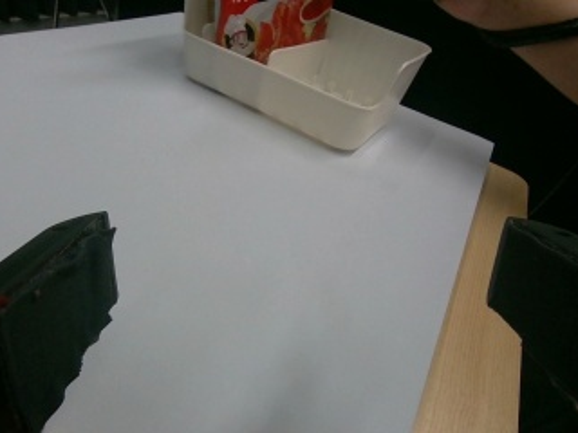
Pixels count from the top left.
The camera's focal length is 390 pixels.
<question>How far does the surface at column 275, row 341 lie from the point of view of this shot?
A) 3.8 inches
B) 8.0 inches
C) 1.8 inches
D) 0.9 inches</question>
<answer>B</answer>
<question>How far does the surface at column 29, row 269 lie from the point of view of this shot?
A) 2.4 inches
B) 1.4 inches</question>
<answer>A</answer>
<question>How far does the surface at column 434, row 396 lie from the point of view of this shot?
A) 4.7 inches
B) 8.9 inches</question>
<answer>B</answer>
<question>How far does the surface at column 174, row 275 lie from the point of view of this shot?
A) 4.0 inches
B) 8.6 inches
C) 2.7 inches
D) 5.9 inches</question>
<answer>B</answer>
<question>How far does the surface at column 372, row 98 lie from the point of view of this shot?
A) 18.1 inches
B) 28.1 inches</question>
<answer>A</answer>
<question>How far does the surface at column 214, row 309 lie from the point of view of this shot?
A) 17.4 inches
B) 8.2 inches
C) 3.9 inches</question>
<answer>B</answer>
